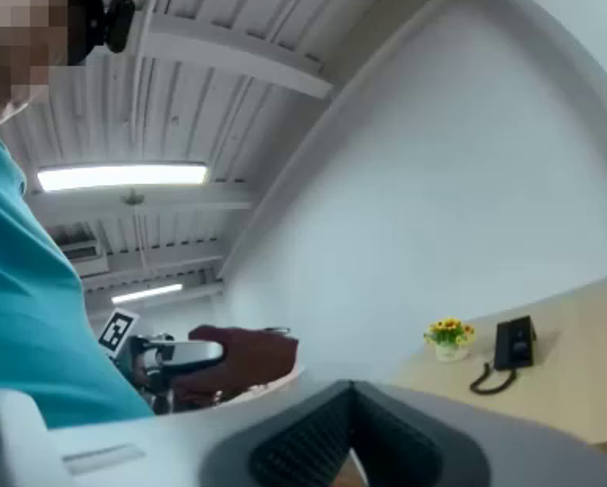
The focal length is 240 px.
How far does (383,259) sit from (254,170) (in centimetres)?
201.9

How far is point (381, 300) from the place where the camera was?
5.359 ft

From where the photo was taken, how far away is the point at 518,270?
2.845ft

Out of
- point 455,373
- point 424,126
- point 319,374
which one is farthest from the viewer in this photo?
point 319,374

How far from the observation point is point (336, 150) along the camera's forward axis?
186.7 cm

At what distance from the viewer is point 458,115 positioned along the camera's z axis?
105.8cm

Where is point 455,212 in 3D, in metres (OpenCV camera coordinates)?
(0.824, -0.188, 1.137)

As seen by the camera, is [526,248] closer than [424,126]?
Yes

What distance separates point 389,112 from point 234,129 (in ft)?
4.892

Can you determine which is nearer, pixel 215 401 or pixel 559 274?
pixel 215 401

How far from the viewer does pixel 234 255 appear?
4119 mm

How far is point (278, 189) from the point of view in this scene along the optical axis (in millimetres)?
2660

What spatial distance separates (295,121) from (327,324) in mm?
1945

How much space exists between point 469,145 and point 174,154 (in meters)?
2.510

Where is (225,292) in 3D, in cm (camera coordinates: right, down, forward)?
(-171.5, 103.6, 506.2)

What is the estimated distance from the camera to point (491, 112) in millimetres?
910

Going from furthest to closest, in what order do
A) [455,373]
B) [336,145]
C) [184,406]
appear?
[336,145] → [455,373] → [184,406]

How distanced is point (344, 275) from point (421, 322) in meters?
0.760

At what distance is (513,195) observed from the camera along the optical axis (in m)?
0.872

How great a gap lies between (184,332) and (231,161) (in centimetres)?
423.5

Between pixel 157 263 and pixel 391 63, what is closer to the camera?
pixel 391 63

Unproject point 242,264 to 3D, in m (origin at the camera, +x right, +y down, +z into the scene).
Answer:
(-0.999, 0.332, 3.875)

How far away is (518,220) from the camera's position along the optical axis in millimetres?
862
